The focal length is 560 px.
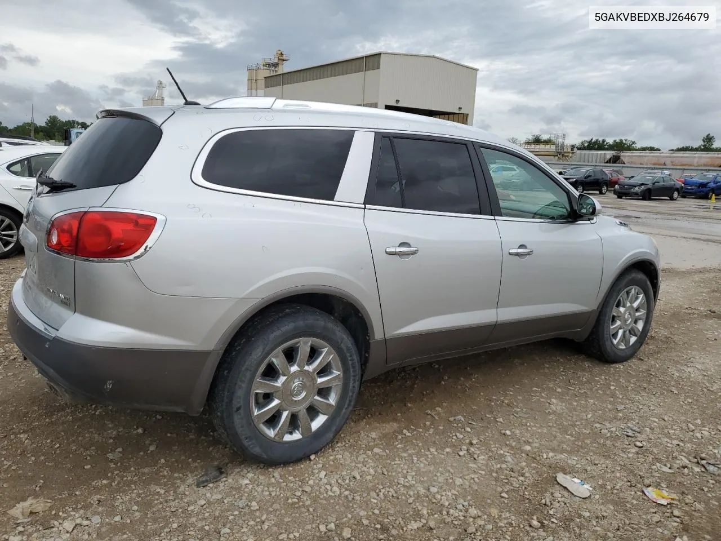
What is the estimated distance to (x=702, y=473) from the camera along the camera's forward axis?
118 inches

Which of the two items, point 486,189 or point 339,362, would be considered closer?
point 339,362

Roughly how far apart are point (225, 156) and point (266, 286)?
2.10 ft

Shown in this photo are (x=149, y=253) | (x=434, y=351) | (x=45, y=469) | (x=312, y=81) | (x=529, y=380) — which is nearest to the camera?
(x=149, y=253)

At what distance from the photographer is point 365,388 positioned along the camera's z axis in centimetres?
387

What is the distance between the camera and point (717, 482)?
9.57 feet

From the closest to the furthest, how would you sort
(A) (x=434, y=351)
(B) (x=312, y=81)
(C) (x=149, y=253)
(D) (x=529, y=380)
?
(C) (x=149, y=253) → (A) (x=434, y=351) → (D) (x=529, y=380) → (B) (x=312, y=81)

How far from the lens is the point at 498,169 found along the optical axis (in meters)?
3.71

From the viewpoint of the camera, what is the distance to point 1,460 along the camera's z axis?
2.81m

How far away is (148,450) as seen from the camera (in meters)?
2.97

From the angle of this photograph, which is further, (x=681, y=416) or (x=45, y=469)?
(x=681, y=416)

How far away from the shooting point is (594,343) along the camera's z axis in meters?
4.42

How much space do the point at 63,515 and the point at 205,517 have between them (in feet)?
1.97

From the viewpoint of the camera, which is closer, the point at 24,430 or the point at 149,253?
the point at 149,253

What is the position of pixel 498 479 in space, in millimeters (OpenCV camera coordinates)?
(701, 1061, 2859)

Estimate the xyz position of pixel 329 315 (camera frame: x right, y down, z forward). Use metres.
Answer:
(-0.16, 0.23, 2.87)

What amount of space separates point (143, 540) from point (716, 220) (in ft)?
73.3

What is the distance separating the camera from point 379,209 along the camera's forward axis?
3.01 metres

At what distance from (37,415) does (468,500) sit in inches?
96.8

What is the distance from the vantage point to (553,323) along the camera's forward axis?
4.00 meters

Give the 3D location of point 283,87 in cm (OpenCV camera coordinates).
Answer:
(-760, -1808, 5578)

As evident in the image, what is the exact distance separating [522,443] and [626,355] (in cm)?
184

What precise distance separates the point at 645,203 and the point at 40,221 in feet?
97.6
